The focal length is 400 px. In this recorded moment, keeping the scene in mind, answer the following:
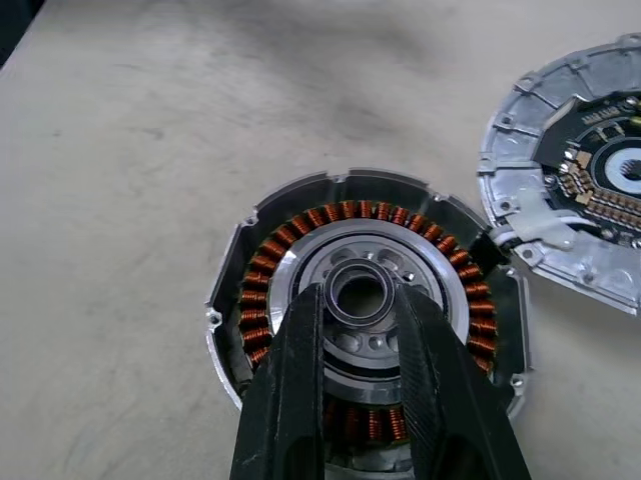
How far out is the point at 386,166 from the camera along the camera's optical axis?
0.16m

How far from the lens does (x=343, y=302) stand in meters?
0.11

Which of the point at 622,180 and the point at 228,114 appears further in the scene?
the point at 228,114

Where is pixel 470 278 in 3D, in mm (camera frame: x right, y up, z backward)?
(46, -12, -114)

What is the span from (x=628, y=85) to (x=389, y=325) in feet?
0.35

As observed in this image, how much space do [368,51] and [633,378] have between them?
0.590 ft

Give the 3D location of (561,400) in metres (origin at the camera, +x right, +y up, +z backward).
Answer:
(0.073, -0.048, -0.114)

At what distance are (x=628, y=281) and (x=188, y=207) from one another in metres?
0.14

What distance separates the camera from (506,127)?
0.13 meters

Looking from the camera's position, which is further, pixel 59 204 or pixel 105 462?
pixel 59 204

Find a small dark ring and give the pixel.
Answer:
[359, 293]

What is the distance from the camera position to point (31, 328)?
0.12 metres

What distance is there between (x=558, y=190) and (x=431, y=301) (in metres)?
0.06

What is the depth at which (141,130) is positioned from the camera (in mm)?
169

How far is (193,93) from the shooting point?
18.4 cm

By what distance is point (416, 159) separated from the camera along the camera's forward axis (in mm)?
165

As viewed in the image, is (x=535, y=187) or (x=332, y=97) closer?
(x=535, y=187)

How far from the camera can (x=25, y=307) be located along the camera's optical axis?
0.12 meters
